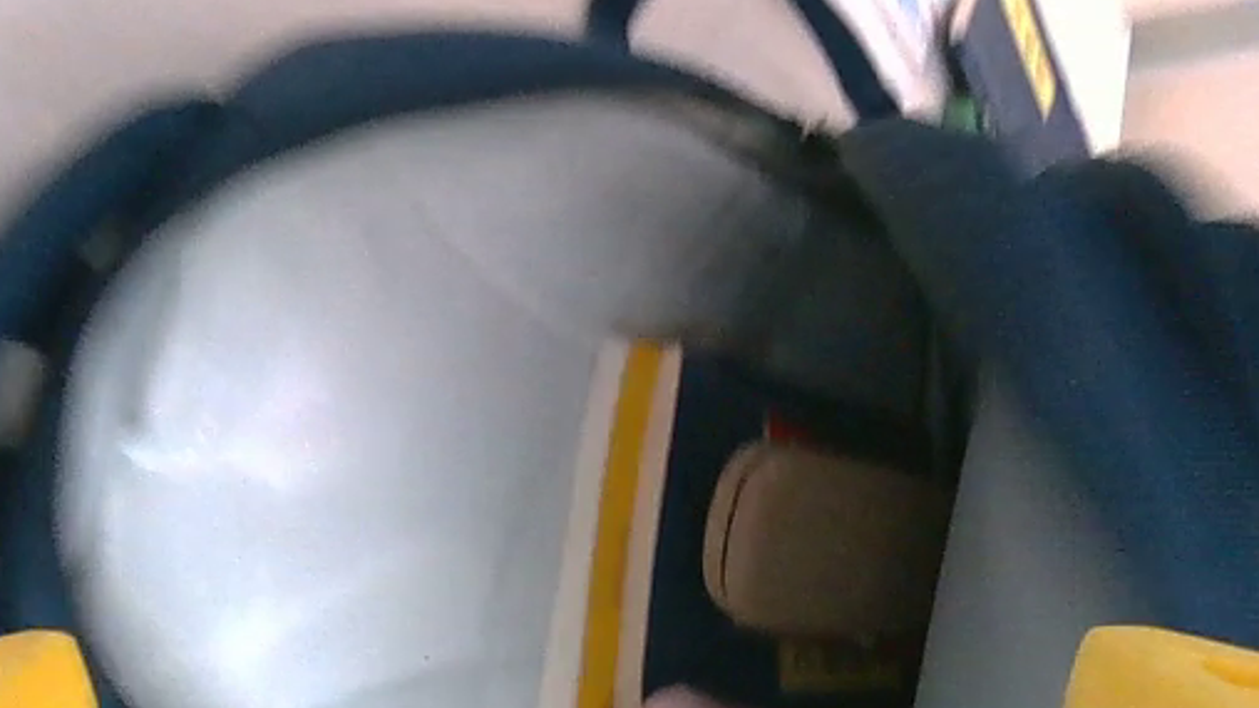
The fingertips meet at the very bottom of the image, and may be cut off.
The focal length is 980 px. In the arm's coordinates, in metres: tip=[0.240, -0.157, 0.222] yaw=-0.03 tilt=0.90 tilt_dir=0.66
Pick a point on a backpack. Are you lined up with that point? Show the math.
Backpack: at (1146, 398)
Going straight down, the gripper lands at: (72, 511)
Offset right in the picture: about 0.147 m
Offset up in the picture: about 0.021 m
Picture right, in the arm's axes = (cos(yaw), sin(yaw)) = (cos(-0.03), sin(-0.03)) = (1.000, -0.030)
Picture up, in the arm's axes = (-sin(yaw), cos(yaw)) = (0.030, 1.000)
Move = offset right * picture right + offset up * picture up = 0.147 * (1.000, -0.030) + 0.021 * (0.030, 1.000) = (0.148, 0.017) m
Goal = tip + move = (0.240, -0.157) + (0.148, 0.017) = (0.388, -0.140) m
Length of the move = sqrt(0.148^2 + 0.017^2) = 0.149 m
Lined up (within 0.02 m)? 0.149 >= 0.02, so no
